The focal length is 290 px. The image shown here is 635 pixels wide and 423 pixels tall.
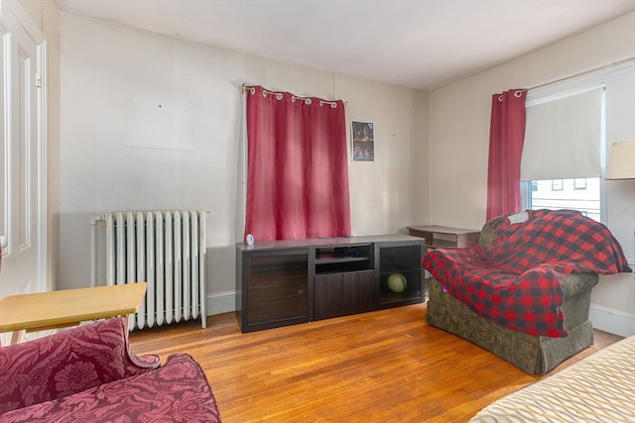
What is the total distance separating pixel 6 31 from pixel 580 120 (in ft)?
13.0

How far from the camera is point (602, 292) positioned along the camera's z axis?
243 cm

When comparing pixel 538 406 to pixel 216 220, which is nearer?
pixel 538 406

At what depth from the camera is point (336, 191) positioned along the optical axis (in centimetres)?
325

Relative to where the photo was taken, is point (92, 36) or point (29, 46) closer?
point (29, 46)

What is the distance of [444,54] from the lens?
9.51 ft

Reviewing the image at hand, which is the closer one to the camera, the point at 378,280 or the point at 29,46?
the point at 29,46

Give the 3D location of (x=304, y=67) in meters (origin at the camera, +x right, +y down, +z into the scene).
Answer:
(-0.14, -1.54, 3.14)

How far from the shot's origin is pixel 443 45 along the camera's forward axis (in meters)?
2.70

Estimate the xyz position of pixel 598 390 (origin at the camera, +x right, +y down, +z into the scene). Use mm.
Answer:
(680, 434, 707)

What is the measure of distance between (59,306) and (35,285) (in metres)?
0.88

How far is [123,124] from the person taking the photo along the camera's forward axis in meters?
2.41

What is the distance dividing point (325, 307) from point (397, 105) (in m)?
2.64

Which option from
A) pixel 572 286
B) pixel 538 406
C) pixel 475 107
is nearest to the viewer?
pixel 538 406

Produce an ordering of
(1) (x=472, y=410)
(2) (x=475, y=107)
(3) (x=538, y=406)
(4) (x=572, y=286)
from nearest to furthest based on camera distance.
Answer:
(3) (x=538, y=406) → (1) (x=472, y=410) → (4) (x=572, y=286) → (2) (x=475, y=107)

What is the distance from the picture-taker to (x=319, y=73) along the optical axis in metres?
3.23

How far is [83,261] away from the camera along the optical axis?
233 cm

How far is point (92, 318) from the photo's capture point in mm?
1129

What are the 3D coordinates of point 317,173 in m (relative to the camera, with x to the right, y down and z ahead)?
(-0.01, -0.40, 3.12)

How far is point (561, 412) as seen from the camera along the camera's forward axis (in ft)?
2.10

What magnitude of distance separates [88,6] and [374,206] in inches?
124

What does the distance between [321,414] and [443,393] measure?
691 millimetres

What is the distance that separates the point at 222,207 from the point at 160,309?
3.30 ft
